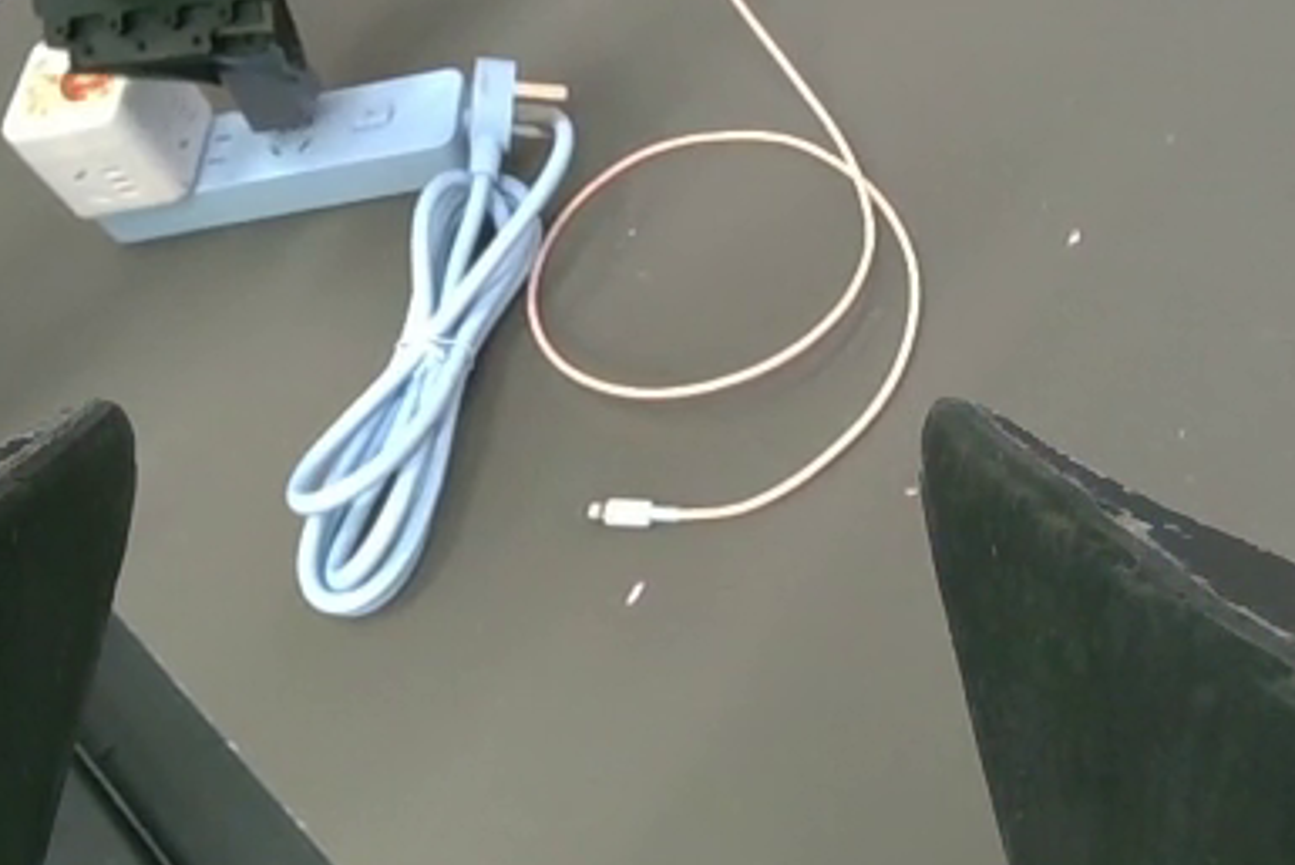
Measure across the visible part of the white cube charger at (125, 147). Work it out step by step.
Physical span ≈ 7.5 cm
Endpoints: (9, 117), (197, 166)
Span in pixels = sqrt((197 - 9)^2 + (166 - 117)^2) = 194 px
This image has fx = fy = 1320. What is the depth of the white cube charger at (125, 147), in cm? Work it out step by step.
Distance from the camera = focal length * physical span / span in pixels = 1320 * 7.5 / 194 = 51.0 cm
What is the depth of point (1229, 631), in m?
0.084
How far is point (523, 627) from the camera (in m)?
0.414
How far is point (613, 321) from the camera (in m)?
0.474
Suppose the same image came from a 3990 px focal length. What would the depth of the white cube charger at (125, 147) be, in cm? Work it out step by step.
Distance from the camera = focal length * physical span / span in pixels = 3990 * 7.5 / 194 = 154.3 cm
